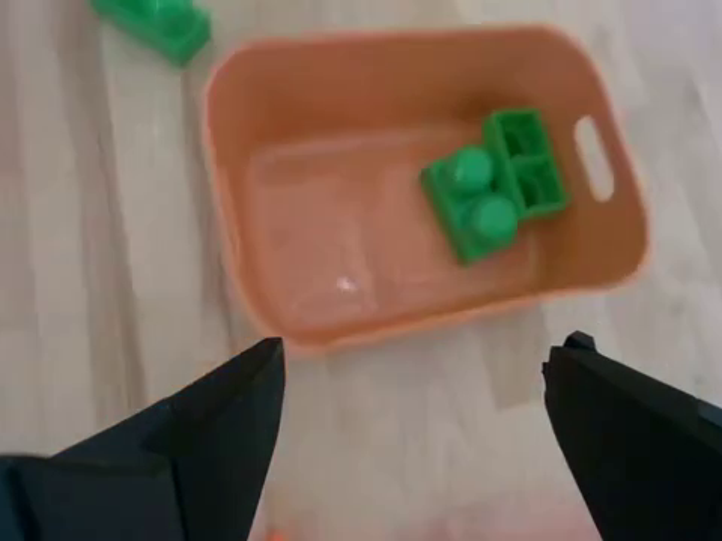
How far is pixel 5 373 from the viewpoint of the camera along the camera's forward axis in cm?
23.4

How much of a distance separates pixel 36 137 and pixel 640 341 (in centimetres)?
37.8

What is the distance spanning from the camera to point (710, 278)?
335mm

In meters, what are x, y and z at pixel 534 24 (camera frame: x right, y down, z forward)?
(0.090, -0.128, 0.252)

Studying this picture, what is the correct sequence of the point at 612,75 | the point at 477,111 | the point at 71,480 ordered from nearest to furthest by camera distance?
the point at 71,480
the point at 477,111
the point at 612,75

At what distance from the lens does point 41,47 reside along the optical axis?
27.4cm

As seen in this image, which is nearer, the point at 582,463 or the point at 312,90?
the point at 582,463

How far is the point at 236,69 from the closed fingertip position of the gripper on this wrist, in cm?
16.9

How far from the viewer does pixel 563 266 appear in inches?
10.96

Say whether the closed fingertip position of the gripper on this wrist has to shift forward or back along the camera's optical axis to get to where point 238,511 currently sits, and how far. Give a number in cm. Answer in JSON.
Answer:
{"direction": "back", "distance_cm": 3.0}

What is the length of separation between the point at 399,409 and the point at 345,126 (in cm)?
16.7

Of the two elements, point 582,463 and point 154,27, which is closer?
point 582,463

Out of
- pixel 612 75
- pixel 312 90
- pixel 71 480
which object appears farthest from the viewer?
pixel 612 75

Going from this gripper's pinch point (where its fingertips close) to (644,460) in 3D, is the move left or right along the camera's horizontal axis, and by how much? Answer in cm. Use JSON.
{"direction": "right", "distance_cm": 3.1}

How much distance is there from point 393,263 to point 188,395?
0.713 feet

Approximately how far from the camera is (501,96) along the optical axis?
0.29 meters

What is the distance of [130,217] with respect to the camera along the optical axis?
0.864 ft

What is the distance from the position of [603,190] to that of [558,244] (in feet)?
0.13

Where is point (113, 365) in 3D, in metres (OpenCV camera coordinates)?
(-0.125, 0.048, 0.245)

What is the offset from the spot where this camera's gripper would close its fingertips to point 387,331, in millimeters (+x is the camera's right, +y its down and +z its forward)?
(1, 9, 117)

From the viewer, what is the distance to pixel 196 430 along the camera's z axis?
6.5 cm

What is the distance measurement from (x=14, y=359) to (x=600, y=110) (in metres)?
0.32

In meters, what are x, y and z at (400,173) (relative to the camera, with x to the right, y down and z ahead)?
(0.025, -0.060, 0.301)

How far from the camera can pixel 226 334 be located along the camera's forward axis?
0.26 metres

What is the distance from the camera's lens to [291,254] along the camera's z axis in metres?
0.28

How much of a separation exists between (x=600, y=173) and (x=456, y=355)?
0.13m

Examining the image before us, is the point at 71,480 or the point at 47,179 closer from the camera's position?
the point at 71,480
